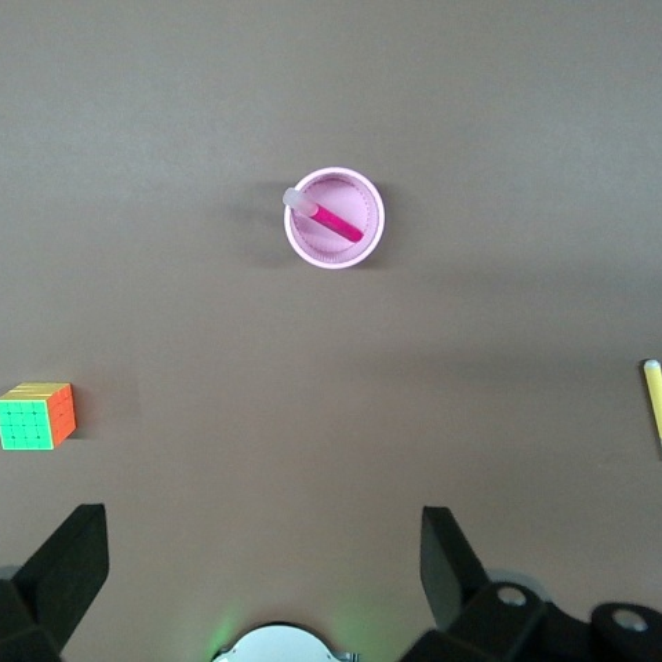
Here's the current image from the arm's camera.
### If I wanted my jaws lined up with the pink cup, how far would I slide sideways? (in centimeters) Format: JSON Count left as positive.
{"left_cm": -5.5}

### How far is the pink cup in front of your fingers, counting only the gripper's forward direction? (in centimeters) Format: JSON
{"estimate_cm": 40.8}

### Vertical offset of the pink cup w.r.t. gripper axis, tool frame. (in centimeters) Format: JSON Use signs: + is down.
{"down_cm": -18.0}

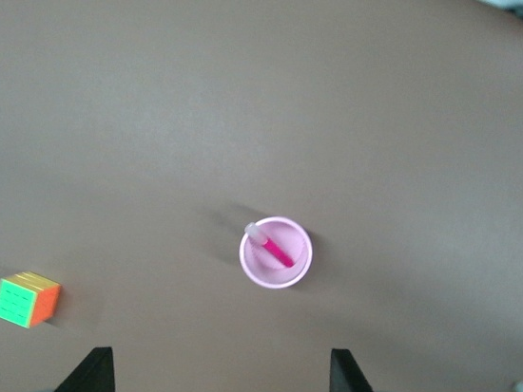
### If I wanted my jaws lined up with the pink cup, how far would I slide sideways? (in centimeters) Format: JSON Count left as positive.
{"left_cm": -3.5}

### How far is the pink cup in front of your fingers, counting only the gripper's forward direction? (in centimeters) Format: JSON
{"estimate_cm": 36.9}

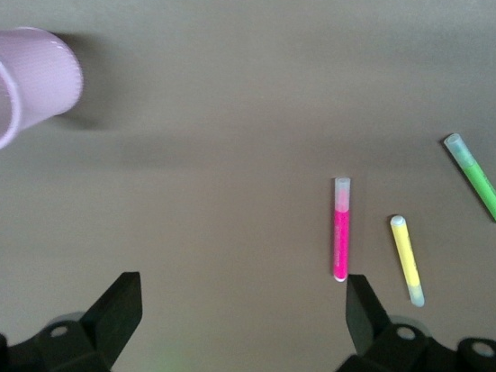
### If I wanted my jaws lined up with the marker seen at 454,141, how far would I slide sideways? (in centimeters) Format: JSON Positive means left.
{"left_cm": -19.8}

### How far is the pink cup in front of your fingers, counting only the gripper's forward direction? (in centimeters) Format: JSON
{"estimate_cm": 9.7}

